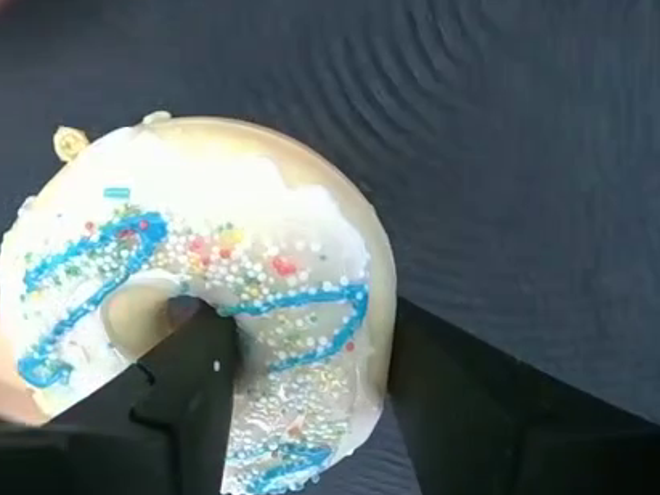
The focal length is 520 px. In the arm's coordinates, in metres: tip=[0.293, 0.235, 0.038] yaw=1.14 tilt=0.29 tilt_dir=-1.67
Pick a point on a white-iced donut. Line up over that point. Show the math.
White-iced donut: at (209, 288)
Going straight down, the gripper lands at: (306, 316)
Error right in the picture ~ -0.014 m
Error up in the picture ~ 0.016 m
Picture right, in the arm's axes = (cos(yaw), sin(yaw)) = (cos(1.14), sin(1.14)) = (0.418, 0.909)
Picture up, in the arm's axes = (-sin(yaw), cos(yaw)) = (-0.909, 0.418)
Move = error right * picture right + error up * picture up = -0.014 * (0.418, 0.909) + 0.016 * (-0.909, 0.418) = (-0.020, -0.006) m
New position = tip + move = (0.293, 0.235) + (-0.020, -0.006) = (0.273, 0.229) m
Distance to move = sqrt((-0.020)**2 + (-0.006)**2) = 0.021 m
Lined up before moving (within 0.02 m)? 0.021 >= 0.02, so no
